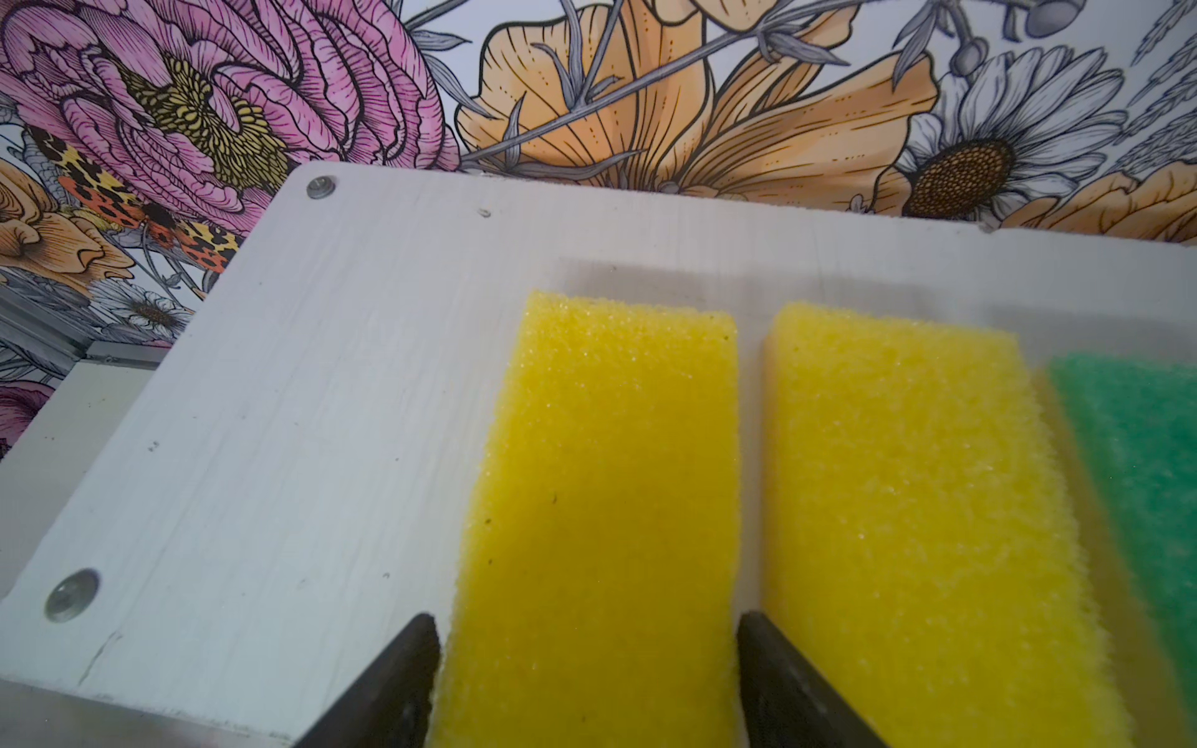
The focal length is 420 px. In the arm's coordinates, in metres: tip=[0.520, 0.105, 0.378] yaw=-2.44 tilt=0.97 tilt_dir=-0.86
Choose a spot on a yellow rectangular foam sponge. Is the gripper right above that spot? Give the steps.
Yellow rectangular foam sponge: at (602, 485)
Going straight down, the gripper lands at: (590, 630)
Gap right in the picture ≈ 0.003 m
Gap up in the picture ≈ 0.030 m
Picture right, in the arm's axes = (cos(yaw), sin(yaw)) = (cos(-2.44), sin(-2.44)) = (-0.764, -0.645)
Picture up, in the arm's axes = (-sin(yaw), cos(yaw)) = (0.645, -0.764)
Move = gap right × picture right + gap up × picture up = 0.003 × (-0.764, -0.645) + 0.030 × (0.645, -0.764) = (0.017, -0.025) m
New position = tip + move = (0.520, 0.105) + (0.017, -0.025) = (0.537, 0.080) m
Distance to move = √(0.017² + (-0.025)²) = 0.030 m
Lined up (within 0.02 m)? 0.030 ≥ 0.02, so no
